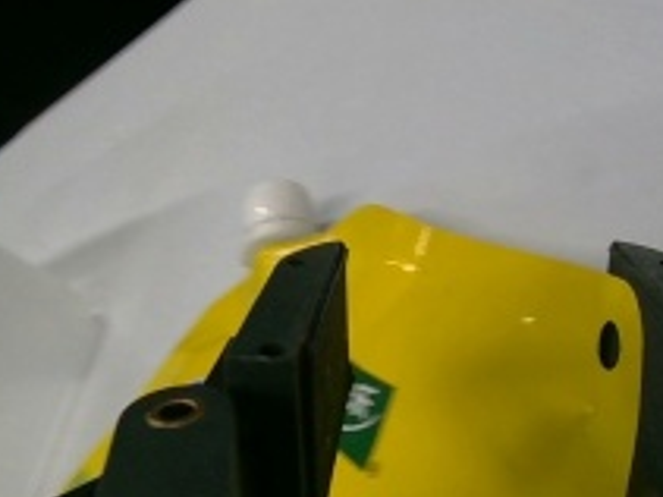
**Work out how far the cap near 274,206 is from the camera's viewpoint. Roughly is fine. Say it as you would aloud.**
Two hundred four millimetres

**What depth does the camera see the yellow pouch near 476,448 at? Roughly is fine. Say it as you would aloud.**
One hundred seven millimetres

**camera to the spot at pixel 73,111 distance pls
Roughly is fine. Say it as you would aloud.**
Five hundred twenty-five millimetres

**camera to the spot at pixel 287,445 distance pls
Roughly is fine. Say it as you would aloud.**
Seventy-five millimetres

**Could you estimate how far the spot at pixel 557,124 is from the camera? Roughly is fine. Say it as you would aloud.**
One hundred sixty-one millimetres

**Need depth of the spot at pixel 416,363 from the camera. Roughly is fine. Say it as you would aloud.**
One hundred thirty-five millimetres

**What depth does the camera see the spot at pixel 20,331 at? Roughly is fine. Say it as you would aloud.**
Two hundred sixty-seven millimetres

